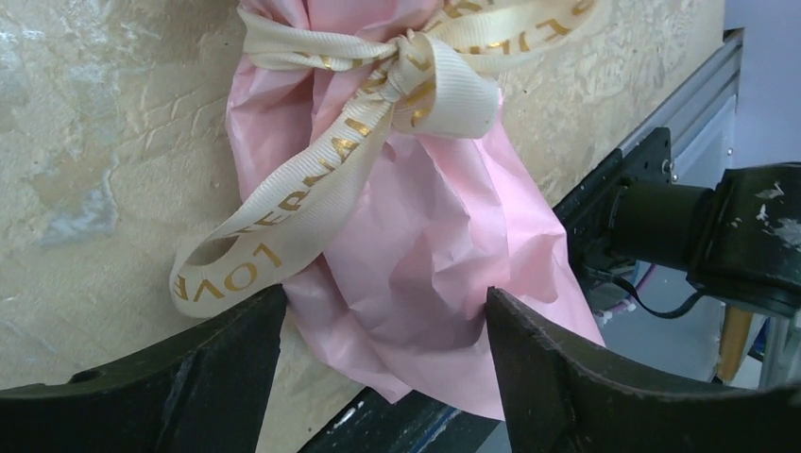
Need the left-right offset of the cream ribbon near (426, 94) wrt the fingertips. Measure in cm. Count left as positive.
-1.3
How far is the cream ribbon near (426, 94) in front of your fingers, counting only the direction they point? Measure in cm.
0.8
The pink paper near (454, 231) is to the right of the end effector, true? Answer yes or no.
yes
